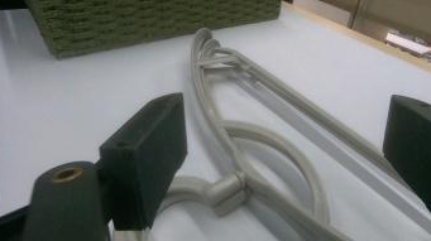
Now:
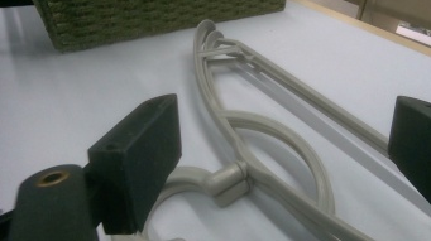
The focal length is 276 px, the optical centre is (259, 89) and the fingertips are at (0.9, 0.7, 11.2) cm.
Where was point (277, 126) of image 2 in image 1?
[273, 137]
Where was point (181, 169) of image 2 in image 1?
[180, 179]
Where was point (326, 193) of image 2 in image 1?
[321, 203]
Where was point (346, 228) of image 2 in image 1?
[340, 237]
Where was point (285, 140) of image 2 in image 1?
[281, 150]
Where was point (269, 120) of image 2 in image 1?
[266, 130]
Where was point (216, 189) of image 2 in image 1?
[215, 199]
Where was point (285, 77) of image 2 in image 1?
[280, 87]
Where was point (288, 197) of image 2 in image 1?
[285, 207]
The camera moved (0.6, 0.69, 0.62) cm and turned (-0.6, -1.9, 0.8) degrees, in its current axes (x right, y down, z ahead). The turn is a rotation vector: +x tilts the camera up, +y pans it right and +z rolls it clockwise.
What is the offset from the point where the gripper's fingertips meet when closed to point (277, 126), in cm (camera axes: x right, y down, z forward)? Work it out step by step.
Same point in image 1: (273, 137)
Lens distortion: small
Corrected for the turn = (273, 137) rotated by (0.6, 1.9, -0.8) degrees = (283, 134)
Disparity in y = 134 - 126 = 8 px, too small to triangulate
Depth ≈ 22.8 cm
Right of the camera = (x - centre x) × depth / focal length = (277 - 259) × 22.8 / 276 = 1.5 cm
Down from the camera = (y - centre y) × depth / focal length = (126 - 89) × 22.8 / 276 = 3.1 cm
From the fingertips = (right, down, depth) - fingertips = (1.5, 3.1, 22.8) - (0.9, 0.7, 11.2) = (0.6, 2.4, 11.6) cm
Is that point where the fingertips would close? no
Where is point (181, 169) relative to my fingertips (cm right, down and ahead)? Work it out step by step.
Same point in image 1: (180, 179)
Lens distortion: small, but the parallax is too slight for a reliable depth
Depth ≈ 19.1 cm
Right of the camera = (x - centre x) × depth / focal length = (181 - 259) × 19.1 / 276 = -5.4 cm
Down from the camera = (y - centre y) × depth / focal length = (169 - 89) × 19.1 / 276 = 5.5 cm
From the fingertips = (right, down, depth) - fingertips = (-5.4, 5.5, 19.1) - (0.9, 0.7, 11.2) = (-6.3, 4.8, 7.9) cm
Is that point where the fingertips would close? no
